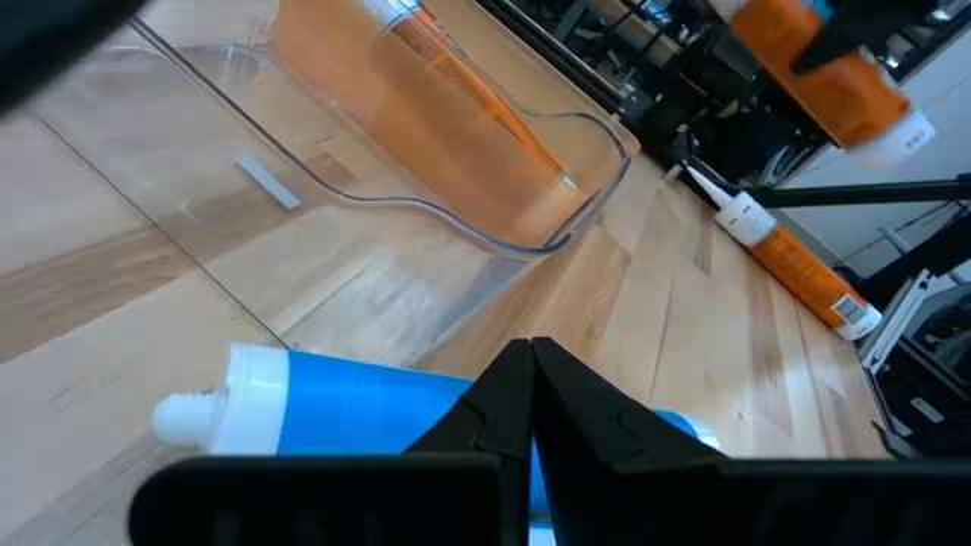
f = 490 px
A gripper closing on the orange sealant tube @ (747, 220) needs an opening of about 49 mm.
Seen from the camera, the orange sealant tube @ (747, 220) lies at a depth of 635 mm.
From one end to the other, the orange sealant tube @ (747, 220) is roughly 301 mm.
